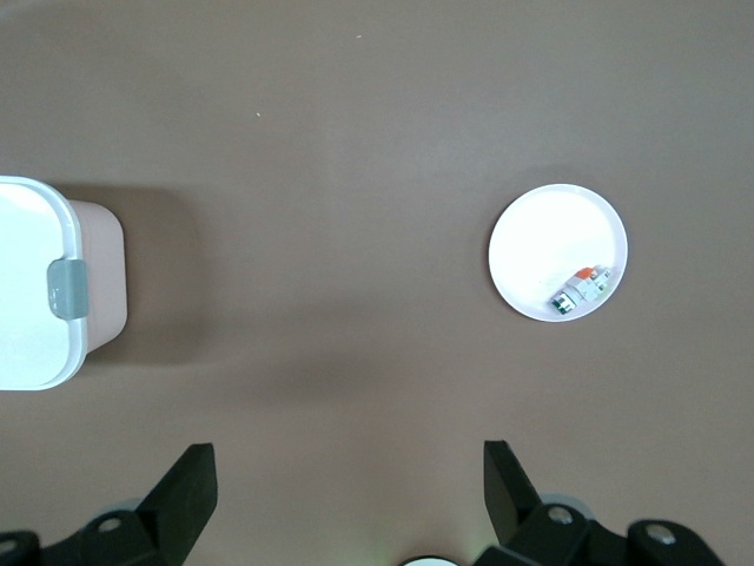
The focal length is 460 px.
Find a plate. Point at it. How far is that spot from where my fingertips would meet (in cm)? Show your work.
Where the fingertips would meet: at (349, 450), depth ≈ 16.4 cm
Plate: at (559, 230), depth ≈ 61.6 cm
Ahead = object depth − fingertip depth = 61.6 − 16.4 = 45.2 cm
Right of the fingertips ≈ 25.3 cm
Down from the fingertips ≈ -13.3 cm
Straight-line distance = √(ahead² + right² + down²) = √(45.2² + 25.3² + (-13.3)²) = 53.5 cm
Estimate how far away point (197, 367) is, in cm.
66.3
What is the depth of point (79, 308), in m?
0.50
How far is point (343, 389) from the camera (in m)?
0.66
